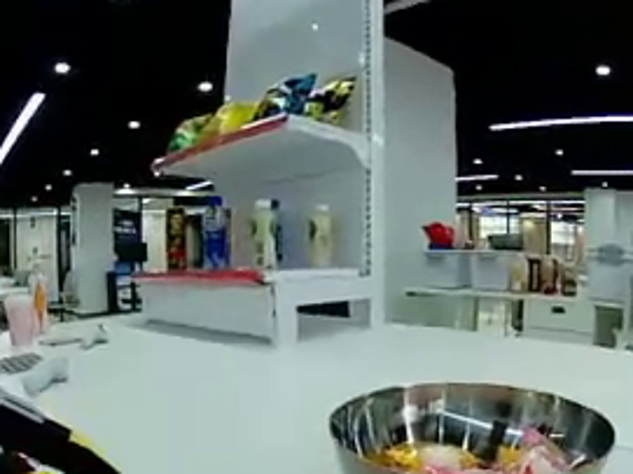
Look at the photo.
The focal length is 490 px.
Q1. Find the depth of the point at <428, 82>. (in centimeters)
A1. 365.3

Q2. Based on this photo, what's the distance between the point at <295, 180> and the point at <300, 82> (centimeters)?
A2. 32.1

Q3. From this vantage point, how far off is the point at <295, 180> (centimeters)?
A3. 148.4

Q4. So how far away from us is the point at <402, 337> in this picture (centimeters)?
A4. 117.1

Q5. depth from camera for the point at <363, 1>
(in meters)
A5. 1.386

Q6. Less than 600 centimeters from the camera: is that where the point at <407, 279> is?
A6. Yes.

